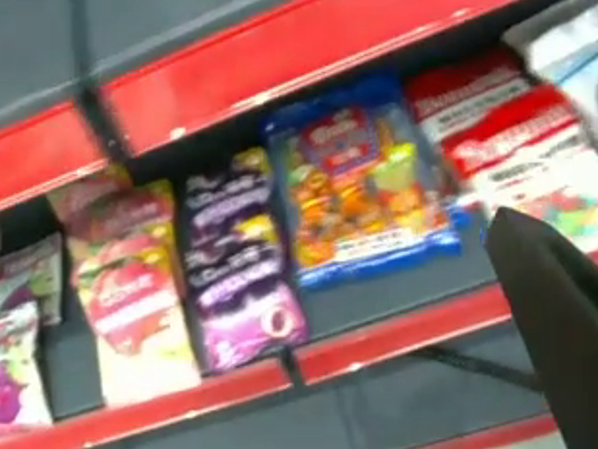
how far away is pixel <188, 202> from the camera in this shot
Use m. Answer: 0.76
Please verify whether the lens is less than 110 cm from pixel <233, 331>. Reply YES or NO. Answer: YES
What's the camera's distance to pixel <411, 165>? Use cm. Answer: 69
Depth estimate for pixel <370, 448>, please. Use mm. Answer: 954
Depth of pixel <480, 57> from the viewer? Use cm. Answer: 77
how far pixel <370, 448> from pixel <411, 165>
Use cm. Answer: 47
